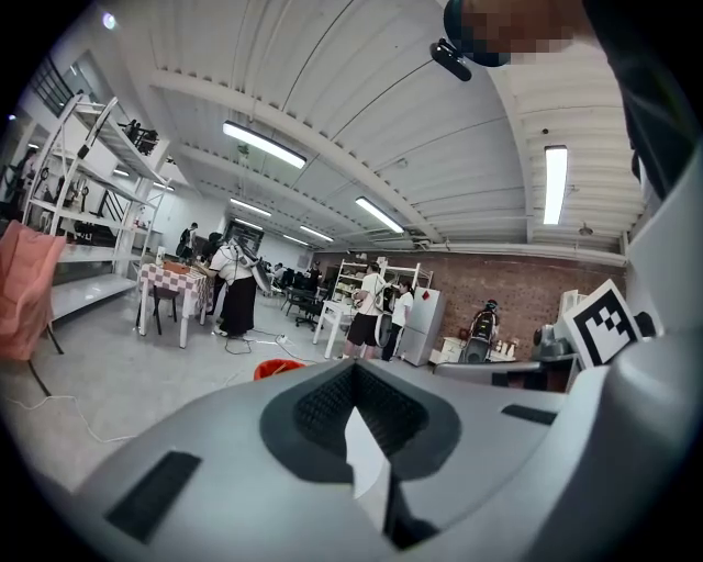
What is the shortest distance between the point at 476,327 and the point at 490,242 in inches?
79.14

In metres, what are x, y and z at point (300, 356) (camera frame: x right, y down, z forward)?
(-0.702, 1.017, 2.046)

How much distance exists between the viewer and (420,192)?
229.8 cm

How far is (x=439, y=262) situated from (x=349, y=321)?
2463 mm

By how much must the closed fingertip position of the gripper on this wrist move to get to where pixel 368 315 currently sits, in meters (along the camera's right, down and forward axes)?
(0.187, 0.386, 1.919)

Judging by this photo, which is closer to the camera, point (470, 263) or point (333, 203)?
point (470, 263)

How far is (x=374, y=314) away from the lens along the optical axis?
6.701 ft

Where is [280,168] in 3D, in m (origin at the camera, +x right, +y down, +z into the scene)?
(-1.321, -2.055, 2.546)

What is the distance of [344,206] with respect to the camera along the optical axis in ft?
11.595

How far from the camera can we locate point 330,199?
3.351 meters

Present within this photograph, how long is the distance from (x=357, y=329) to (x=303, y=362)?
31.55 inches

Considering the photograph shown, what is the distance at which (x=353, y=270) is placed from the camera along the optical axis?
504.3 cm

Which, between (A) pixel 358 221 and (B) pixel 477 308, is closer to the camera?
(B) pixel 477 308

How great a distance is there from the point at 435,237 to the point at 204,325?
442.0 centimetres

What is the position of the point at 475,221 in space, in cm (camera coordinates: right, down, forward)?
(213.6, -104.1, 241.9)

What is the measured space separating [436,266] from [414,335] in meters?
1.652

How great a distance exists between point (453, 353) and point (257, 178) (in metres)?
4.867

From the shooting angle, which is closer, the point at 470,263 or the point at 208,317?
the point at 208,317

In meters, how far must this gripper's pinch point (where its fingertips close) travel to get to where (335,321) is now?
2.223

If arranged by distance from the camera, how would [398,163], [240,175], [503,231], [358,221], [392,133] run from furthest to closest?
[358,221]
[240,175]
[503,231]
[398,163]
[392,133]

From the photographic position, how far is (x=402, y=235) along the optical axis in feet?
12.688

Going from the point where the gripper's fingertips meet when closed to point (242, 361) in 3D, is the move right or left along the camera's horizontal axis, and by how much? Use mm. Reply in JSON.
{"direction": "left", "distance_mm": 1172}

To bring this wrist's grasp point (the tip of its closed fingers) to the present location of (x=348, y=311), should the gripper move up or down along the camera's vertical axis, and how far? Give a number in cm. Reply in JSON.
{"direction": "down", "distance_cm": 40.6}

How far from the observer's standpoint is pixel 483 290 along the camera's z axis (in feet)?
8.595

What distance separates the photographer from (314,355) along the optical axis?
7.257 ft

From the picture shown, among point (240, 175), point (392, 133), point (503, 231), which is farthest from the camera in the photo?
point (240, 175)

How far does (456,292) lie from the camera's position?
119.03 inches
